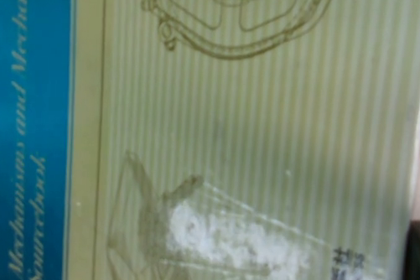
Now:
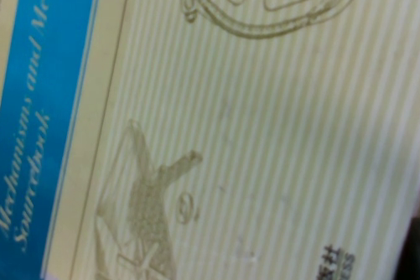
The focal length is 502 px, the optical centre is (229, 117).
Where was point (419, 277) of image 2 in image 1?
on the gripper
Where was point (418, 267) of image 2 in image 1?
on the gripper
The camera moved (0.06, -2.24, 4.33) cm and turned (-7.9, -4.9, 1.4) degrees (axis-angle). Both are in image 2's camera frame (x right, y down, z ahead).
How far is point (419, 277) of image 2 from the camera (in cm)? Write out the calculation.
Same point in image 1: it moves with the camera, so can't triangulate
Estimated depth ≈ 9.7 cm
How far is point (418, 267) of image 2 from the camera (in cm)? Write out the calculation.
Same point in image 1: it moves with the camera, so can't triangulate
Estimated depth ≈ 9.8 cm
